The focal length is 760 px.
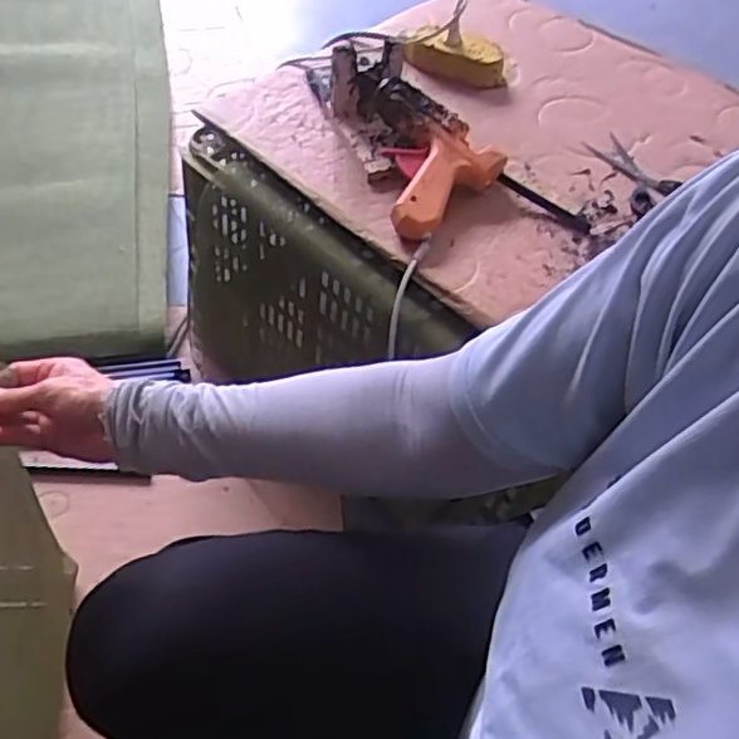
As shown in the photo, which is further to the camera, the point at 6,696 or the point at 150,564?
the point at 6,696

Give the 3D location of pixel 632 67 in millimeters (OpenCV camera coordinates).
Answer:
(348, -399, 1009)

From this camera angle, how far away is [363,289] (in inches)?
29.64

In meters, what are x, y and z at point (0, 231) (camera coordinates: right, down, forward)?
(-0.545, -0.203, 1.129)

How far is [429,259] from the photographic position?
2.432ft

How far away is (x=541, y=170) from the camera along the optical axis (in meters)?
0.85

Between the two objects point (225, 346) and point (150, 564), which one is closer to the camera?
point (150, 564)

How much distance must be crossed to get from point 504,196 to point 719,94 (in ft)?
1.23

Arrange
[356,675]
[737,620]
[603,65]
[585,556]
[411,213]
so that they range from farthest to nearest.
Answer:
1. [603,65]
2. [411,213]
3. [356,675]
4. [585,556]
5. [737,620]

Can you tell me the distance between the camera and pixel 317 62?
92.5 centimetres

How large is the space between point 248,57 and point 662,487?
1487 mm

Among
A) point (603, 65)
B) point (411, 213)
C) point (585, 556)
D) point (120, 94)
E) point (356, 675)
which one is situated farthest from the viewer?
point (120, 94)

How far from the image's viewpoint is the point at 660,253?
314mm

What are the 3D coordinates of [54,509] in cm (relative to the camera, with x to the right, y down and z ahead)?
(-37.0, 16.5, 89.6)

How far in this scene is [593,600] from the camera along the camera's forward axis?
321mm

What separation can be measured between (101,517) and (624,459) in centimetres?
72.7

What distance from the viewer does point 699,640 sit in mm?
277

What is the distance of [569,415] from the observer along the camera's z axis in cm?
36.7

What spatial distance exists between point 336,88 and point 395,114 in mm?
73

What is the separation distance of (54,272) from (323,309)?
449 mm

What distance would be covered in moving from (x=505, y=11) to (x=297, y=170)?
1.543 ft

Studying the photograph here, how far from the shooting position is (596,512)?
33.1 cm

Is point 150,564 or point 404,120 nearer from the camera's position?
point 150,564
